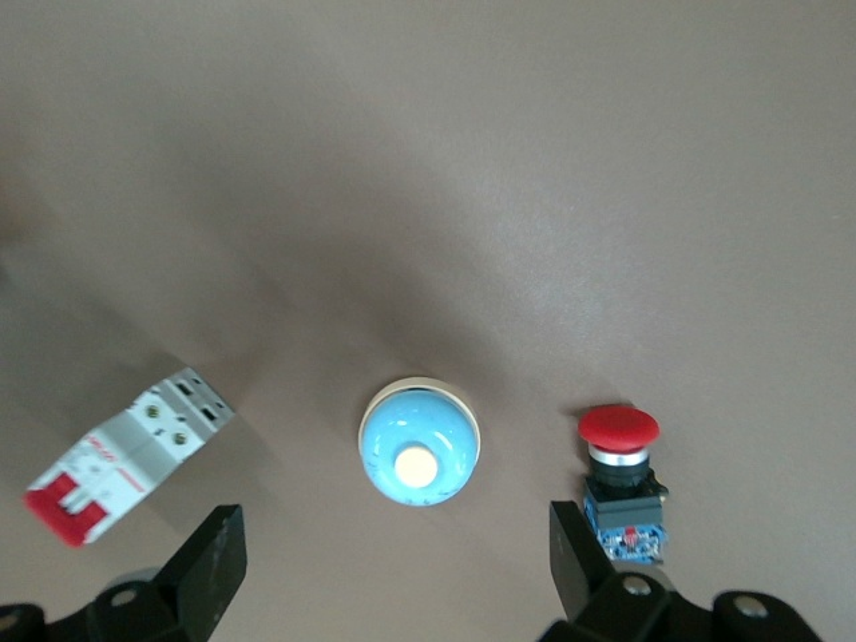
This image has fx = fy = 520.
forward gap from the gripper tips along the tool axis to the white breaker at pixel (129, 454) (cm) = 6
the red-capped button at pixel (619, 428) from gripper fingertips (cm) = 13
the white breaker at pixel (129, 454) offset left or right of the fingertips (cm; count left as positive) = 12
